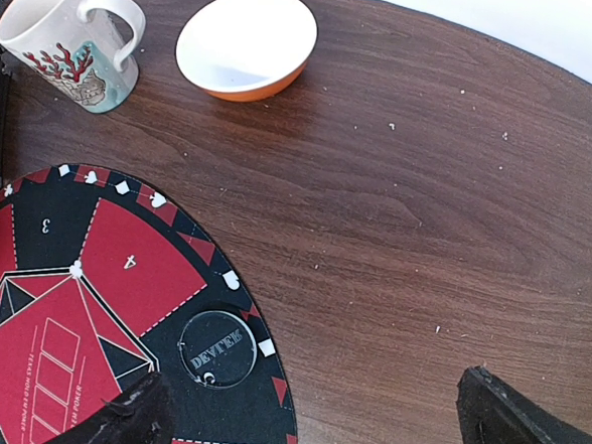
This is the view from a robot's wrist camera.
pixel (x=448, y=229) z distance from camera ... 26 centimeters
farther item, pixel (x=483, y=307) vs pixel (x=291, y=116) ... pixel (x=291, y=116)
range to pixel (x=472, y=347) ... 23 centimeters
pixel (x=103, y=180) depth value ... 29 centimeters
distance from camera to pixel (x=311, y=353) ... 24 centimeters
pixel (x=580, y=290) z-depth ... 23 centimeters
